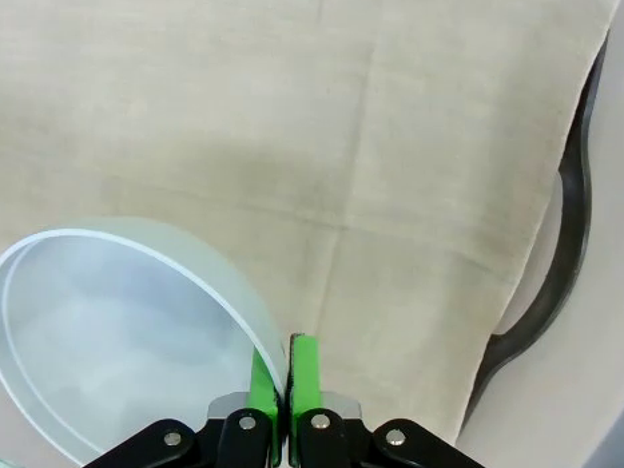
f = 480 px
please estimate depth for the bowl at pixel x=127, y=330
About 170 millimeters.
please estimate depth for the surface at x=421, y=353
About 241 millimeters.
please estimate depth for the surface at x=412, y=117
About 195 millimeters.
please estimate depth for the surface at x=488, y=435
About 268 millimeters.
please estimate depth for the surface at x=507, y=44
About 179 millimeters.
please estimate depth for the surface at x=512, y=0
About 171 millimeters.
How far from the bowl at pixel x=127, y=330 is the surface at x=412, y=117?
About 141 millimeters.
